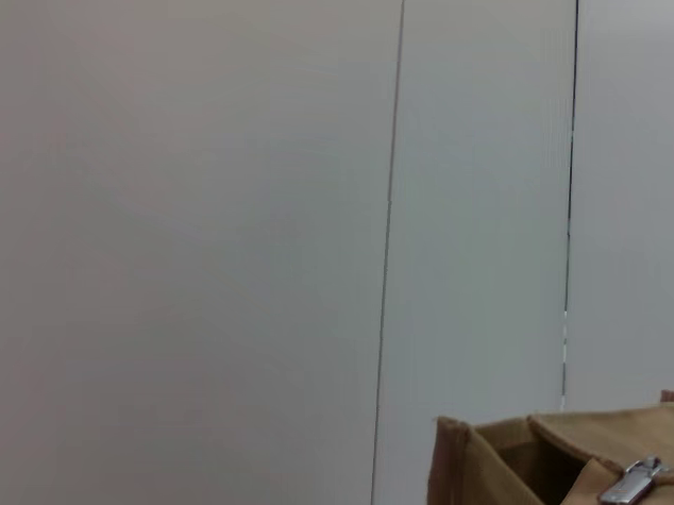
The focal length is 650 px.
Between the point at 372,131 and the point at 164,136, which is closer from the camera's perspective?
the point at 164,136

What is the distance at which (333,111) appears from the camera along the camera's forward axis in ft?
1.803

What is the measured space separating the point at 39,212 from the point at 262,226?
6.44 inches

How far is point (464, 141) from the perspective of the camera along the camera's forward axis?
0.715 m

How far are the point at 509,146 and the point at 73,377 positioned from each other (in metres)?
0.588

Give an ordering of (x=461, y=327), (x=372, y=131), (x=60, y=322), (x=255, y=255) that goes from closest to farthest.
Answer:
(x=60, y=322)
(x=255, y=255)
(x=372, y=131)
(x=461, y=327)

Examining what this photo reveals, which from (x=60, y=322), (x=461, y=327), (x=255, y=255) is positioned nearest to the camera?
(x=60, y=322)

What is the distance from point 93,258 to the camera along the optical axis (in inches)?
15.68

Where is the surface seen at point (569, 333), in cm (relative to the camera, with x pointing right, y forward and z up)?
(32.8, 92.4, -11.4)

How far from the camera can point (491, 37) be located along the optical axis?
0.764 metres

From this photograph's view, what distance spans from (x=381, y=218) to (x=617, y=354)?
0.468 meters

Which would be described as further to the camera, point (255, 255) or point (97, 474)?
point (255, 255)

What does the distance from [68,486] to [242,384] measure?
0.446 feet

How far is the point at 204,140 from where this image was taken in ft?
1.490

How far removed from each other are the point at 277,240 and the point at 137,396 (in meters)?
0.156

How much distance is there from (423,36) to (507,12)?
19.9 cm

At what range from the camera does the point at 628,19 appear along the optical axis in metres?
0.920

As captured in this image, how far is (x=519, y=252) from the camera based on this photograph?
2.693 ft

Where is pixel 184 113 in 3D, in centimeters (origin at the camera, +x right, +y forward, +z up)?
(-10.4, 44.2, 9.5)

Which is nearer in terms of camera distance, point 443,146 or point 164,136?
point 164,136

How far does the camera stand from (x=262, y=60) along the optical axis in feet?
1.608

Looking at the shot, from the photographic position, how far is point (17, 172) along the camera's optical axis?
1.200 ft

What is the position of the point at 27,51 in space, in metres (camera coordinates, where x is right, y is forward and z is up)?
(-0.174, 0.367, 0.113)
